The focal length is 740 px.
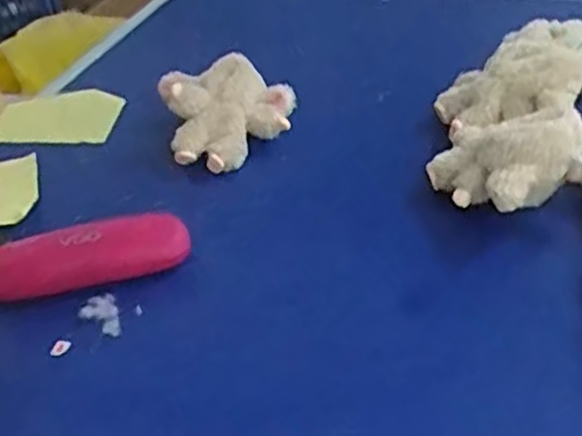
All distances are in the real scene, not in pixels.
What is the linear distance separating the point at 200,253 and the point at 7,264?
0.141 meters

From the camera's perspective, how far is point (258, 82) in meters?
0.683

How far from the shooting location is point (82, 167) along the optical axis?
66.4 centimetres

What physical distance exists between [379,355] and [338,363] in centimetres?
2.7

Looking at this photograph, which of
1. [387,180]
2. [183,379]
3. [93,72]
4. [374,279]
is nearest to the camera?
[183,379]

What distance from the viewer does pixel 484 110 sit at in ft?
2.116

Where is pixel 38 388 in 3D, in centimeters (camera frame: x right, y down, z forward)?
(-16.2, 10.9, 46.9)

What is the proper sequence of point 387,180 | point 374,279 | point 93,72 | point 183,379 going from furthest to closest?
1. point 93,72
2. point 387,180
3. point 374,279
4. point 183,379

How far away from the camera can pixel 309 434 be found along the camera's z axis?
438mm

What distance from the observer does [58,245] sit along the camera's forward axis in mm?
521

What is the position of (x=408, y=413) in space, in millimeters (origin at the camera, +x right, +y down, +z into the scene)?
(70, 117, 445)

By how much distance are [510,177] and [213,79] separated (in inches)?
11.33

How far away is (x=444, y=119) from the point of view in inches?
26.49

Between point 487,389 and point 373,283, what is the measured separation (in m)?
0.113

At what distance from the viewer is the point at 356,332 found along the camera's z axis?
0.496 metres

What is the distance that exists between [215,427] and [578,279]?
0.849 ft

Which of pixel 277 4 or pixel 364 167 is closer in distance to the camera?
pixel 364 167

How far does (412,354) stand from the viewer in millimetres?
479

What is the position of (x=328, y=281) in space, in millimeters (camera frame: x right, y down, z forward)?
(27, 46, 533)

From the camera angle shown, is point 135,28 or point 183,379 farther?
point 135,28

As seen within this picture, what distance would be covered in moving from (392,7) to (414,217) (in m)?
0.407

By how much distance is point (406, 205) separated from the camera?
1.944 ft
